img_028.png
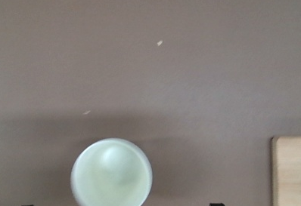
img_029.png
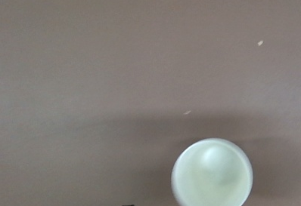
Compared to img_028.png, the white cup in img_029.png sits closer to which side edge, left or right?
right
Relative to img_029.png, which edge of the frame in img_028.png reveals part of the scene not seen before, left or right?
right
